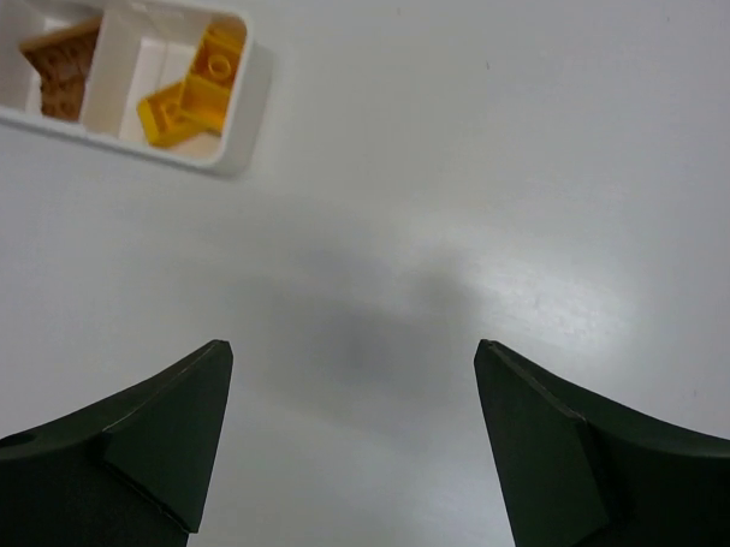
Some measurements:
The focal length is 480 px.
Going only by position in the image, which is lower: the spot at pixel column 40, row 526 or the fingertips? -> The spot at pixel column 40, row 526
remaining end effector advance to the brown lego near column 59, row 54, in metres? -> 0.278 m
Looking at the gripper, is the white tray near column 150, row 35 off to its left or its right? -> Left
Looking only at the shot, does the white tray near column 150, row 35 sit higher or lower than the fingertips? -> Higher
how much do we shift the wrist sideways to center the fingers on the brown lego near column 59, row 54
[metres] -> Left by 0.219 m
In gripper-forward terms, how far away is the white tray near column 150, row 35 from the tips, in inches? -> 11.3 in
